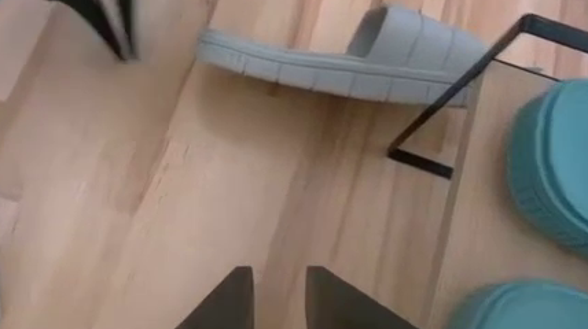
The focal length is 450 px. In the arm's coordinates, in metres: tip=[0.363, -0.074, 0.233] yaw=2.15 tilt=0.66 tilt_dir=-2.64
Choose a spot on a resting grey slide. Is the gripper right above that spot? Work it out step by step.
Resting grey slide: pixel (408, 56)
Where the gripper would land: (238, 322)
Offset right in the picture: about 0.113 m
Offset up in the picture: about 0.173 m
Picture right, in the arm's axes = (cos(yaw), sin(yaw)) = (cos(2.15), sin(2.15)) = (-0.547, 0.837)
Picture up, in the arm's axes = (-sin(yaw), cos(yaw)) = (-0.837, -0.547)
Move = offset right * picture right + offset up * picture up = 0.113 * (-0.547, 0.837) + 0.173 * (-0.837, -0.547) = (-0.207, 0.000) m
Goal = tip + move = (0.363, -0.074) + (-0.207, 0.000) = (0.156, -0.074) m
Length of the move = sqrt((-0.207)^2 + 0.000^2) = 0.207 m
Lined up (within 0.02 m)? 0.207 >= 0.02, so no
